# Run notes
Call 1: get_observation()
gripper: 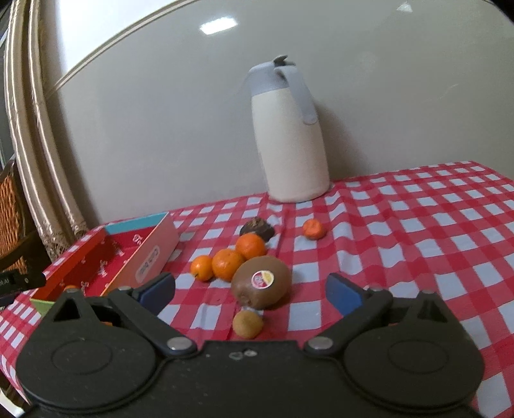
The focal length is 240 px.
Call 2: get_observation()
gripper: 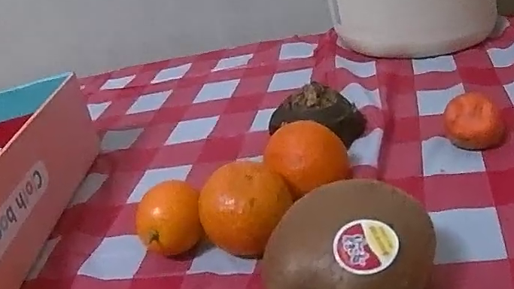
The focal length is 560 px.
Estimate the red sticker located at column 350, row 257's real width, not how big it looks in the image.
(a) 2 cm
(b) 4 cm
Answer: (a)
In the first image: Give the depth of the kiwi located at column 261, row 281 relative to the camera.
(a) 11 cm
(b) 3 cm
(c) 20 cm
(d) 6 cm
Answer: (c)
